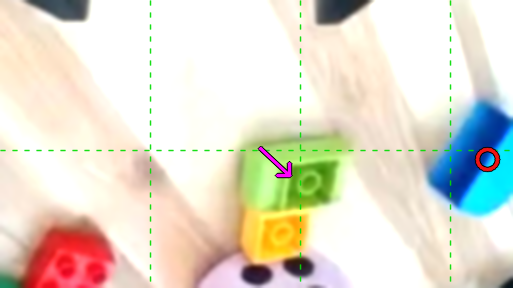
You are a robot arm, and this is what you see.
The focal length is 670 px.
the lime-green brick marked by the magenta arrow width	0.036 m
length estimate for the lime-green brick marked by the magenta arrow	0.054 m
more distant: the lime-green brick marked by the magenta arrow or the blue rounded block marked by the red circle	the blue rounded block
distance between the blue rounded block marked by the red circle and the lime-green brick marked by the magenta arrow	0.132 m
